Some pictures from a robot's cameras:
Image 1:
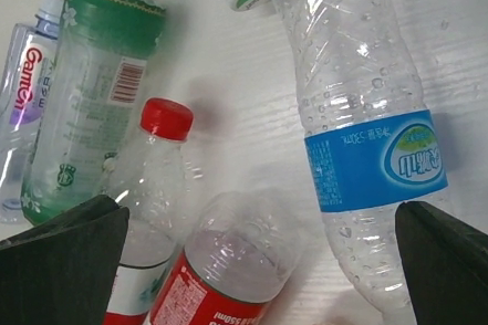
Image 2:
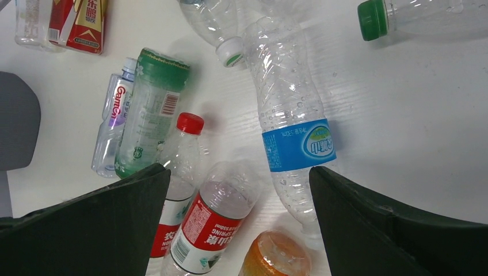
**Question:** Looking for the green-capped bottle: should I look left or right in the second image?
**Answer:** Left

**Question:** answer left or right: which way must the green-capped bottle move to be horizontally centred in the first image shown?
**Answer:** Right

